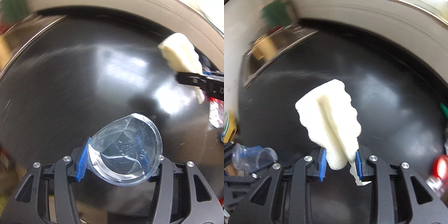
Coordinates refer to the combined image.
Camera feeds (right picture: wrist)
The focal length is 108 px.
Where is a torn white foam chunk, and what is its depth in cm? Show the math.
Position in the image: (330, 120)
Edge pixels: (309, 137), (357, 114)
Apparent span = √((357 − 309)² + (137 − 114)²) = 53 px
Real span ≈ 4.9 cm
Depth = focal length × real span / apparent span = 108 × 4.9 / 53 = 10.0 cm
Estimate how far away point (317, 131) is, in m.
0.093
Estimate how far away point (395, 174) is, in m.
0.066
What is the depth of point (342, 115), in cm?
8.9
